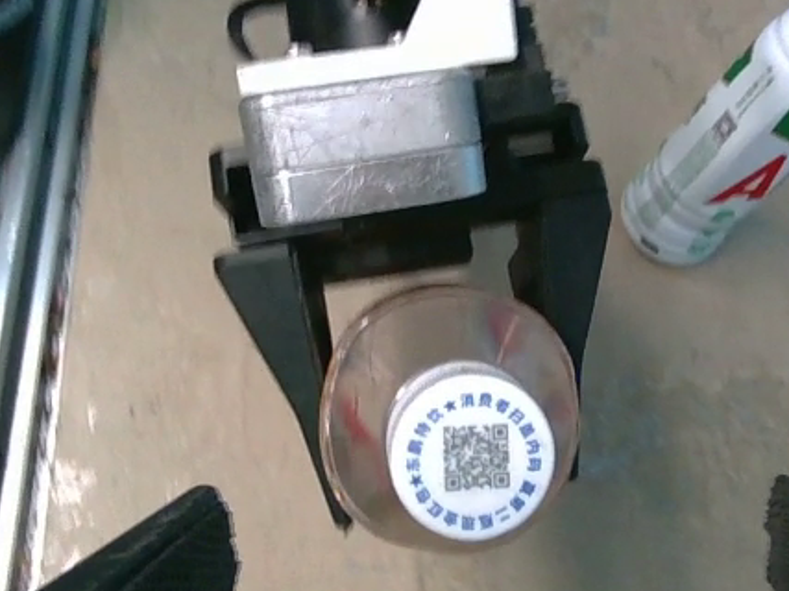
**Question:** If the items were numbered upward starting from the bottom of the picture, which of the white cap at pixel (473, 458) or the white bottle at pixel (780, 95) gets the larger number?
**Answer:** the white bottle

**Question:** If the white cap at pixel (473, 458) slid into the white bottle at pixel (780, 95), which way would the white bottle at pixel (780, 95) get knocked from the camera's view, right or left?
**Answer:** right

**Question:** If the white cap at pixel (473, 458) had been mistakenly moved to exactly where the white bottle at pixel (780, 95) is, which way would it need to go back in the image, right or left?
**Answer:** left

**Question:** Zoomed in at the bottom of this image and scrolling up, which of the white cap at pixel (473, 458) or the white bottle at pixel (780, 95) comes into view first?
**Answer:** the white cap

